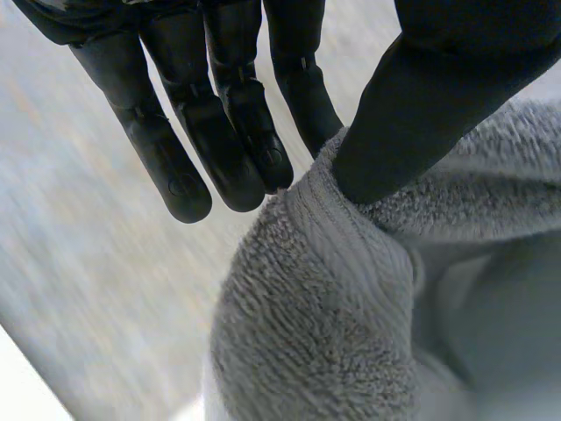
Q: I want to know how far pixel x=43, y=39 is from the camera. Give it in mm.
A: I'd estimate 583 mm.
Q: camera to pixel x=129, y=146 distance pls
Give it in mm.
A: Somewhere near 595 mm.
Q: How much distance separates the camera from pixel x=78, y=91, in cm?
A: Estimated at 58.7 cm.
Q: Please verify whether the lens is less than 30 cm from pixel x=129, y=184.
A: no
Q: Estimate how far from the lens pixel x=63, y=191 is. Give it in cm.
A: 57.5 cm from the camera.
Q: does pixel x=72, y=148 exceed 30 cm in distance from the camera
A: yes
